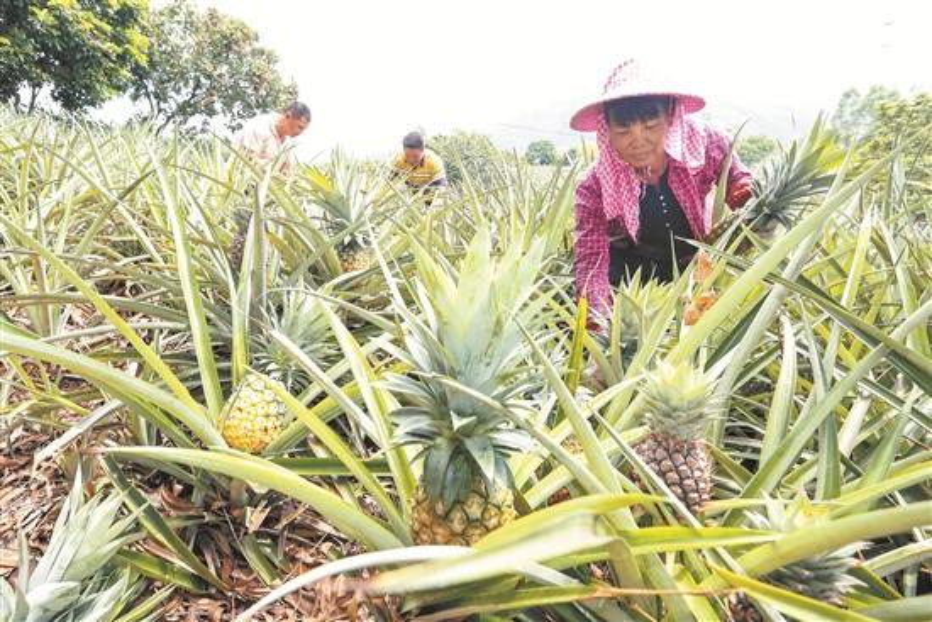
[request] Estimate the true distance between the green pineapple at 451,416 and the woman harvesting pineapple at 646,182. Reply in plain English.
[reply] Looks like 1.43 metres.
[request] Measure the width of the woman harvesting pineapple at 646,182 from the image. Reply in plain English.
[reply] Roughly 0.47 metres.
[request] Estimate the pink plaid shirt's real width, not how big it looks in the image. Reply in plain English.
[reply] I'd put it at 0.42 metres.
